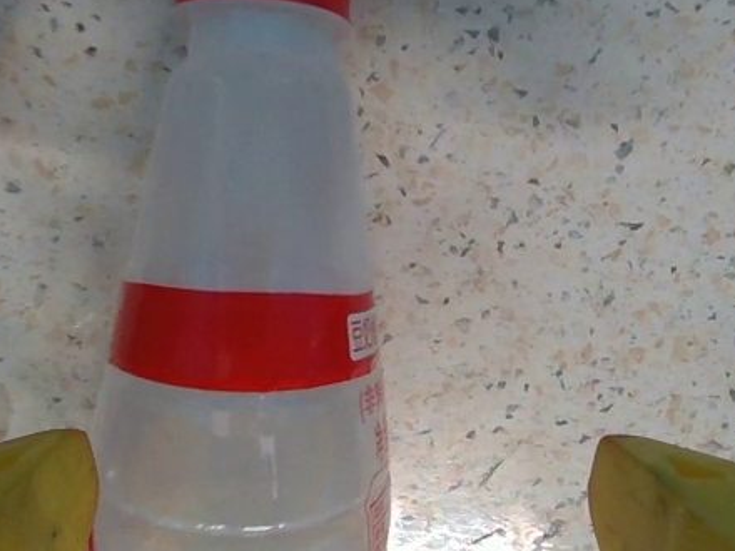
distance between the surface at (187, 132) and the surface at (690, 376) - 12.3 cm
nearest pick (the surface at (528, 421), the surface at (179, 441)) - the surface at (179, 441)
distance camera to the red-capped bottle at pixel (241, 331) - 9.5 cm
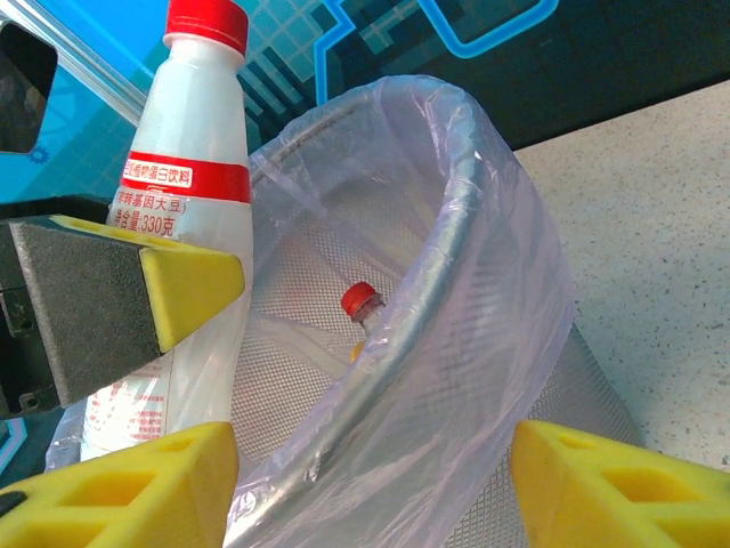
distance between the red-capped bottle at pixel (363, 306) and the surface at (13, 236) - 25.0 cm
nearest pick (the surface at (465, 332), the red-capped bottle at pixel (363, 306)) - the surface at (465, 332)
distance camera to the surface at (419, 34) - 52.8 cm
